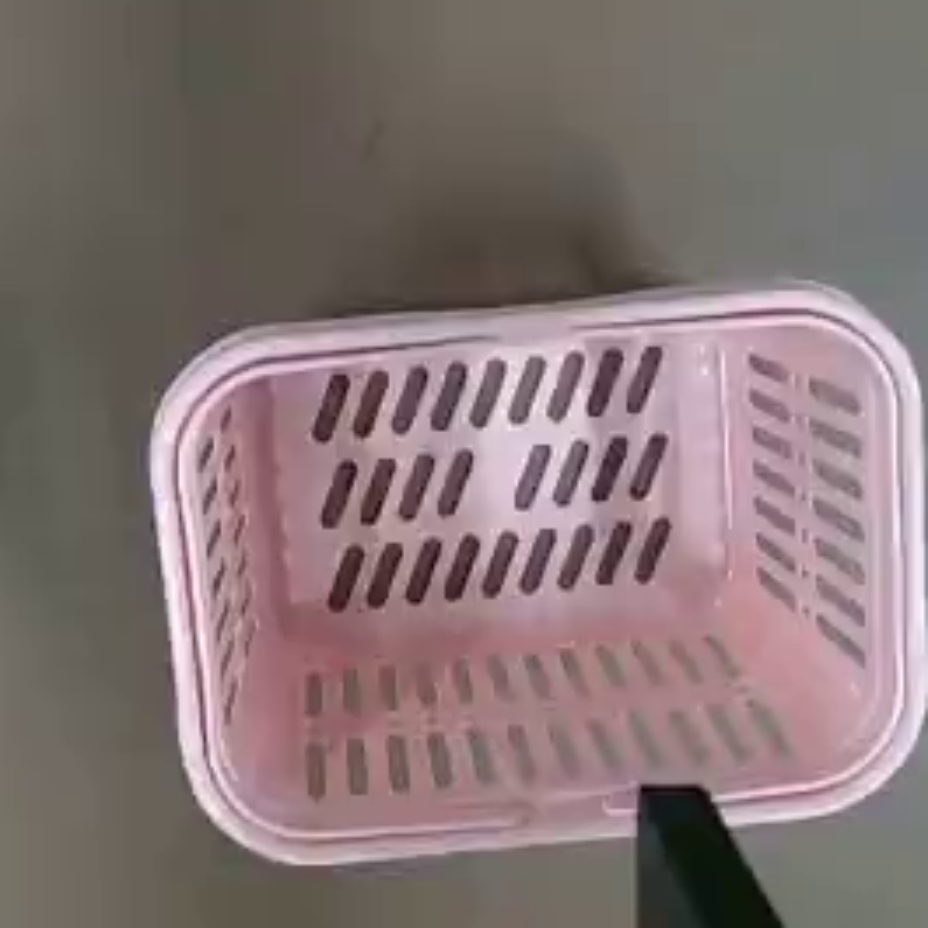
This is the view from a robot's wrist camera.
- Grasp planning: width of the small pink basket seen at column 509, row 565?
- It's about 28 centimetres across.
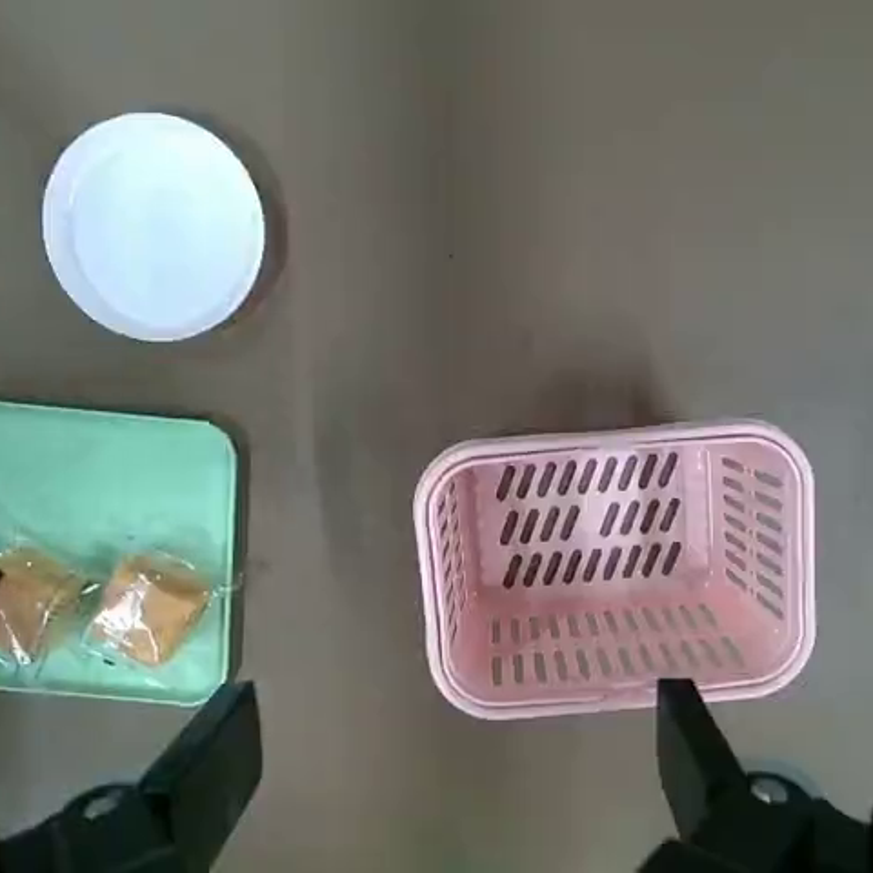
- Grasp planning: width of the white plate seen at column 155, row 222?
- It's about 19 centimetres across.
